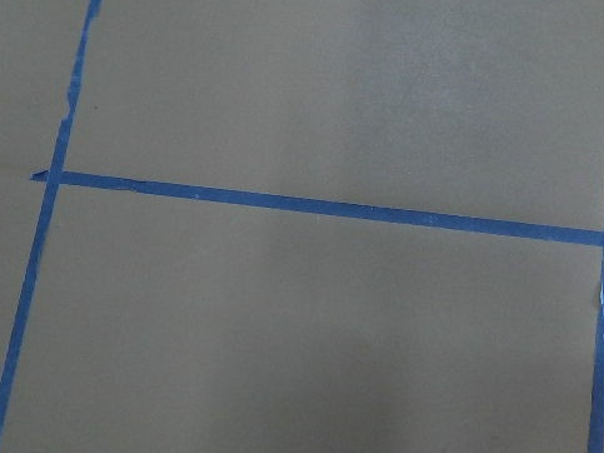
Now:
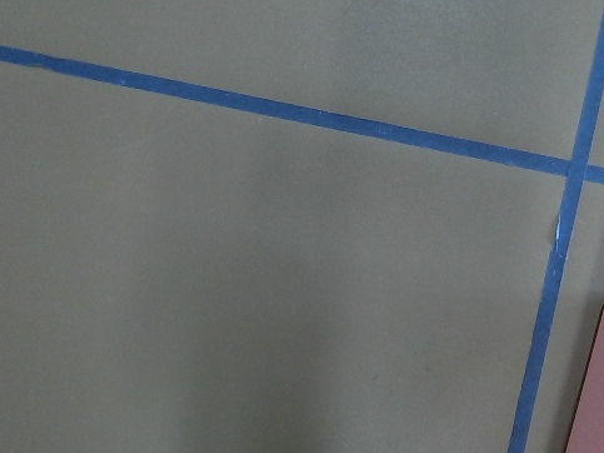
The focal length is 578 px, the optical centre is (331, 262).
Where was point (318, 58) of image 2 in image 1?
[366, 162]
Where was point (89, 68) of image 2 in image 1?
[167, 187]
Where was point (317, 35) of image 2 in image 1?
[363, 143]
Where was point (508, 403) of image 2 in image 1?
out of view
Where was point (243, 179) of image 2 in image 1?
[307, 272]
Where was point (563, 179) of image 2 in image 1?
[600, 249]
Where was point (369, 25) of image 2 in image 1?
[408, 131]
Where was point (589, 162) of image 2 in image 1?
out of view
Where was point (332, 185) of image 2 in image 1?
[387, 271]
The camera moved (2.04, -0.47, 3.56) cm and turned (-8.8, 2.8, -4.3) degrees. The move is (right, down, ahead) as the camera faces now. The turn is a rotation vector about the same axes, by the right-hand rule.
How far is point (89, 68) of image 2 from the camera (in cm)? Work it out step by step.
In image 1: (167, 187)
Lens distortion: small
Corrected for the turn = (167, 187) rotated by (8.8, -2.8, 4.3) degrees = (140, 78)
Disparity in x = 140 − 89 = 51 px
Pixels from centre = 140 − 331 = -191 px
Depth = (focal length × move right − pixels from centre × move ahead) ÷ disparity = (578 × 2.04 − (-191) × 3.56) ÷ 51 = (1179.12 − (-679.96)) ÷ 51 = 1859.08 ÷ 51 = 36.5 cm
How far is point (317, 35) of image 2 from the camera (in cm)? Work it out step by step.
In image 1: (363, 143)
Lens distortion: small
Corrected for the turn = (363, 143) rotated by (8.8, -2.8, 4.3) degrees = (348, 49)
Disparity in x = 348 − 317 = 31 px
Pixels from centre = 348 − 331 = 17 px
Depth = (focal length × move right − pixels from centre × move ahead) ÷ disparity = (578 × 2.04 − 17 × 3.56) ÷ 31 = (1179.12 − 60.52) ÷ 31 = 1118.6 ÷ 31 = 36.1 cm
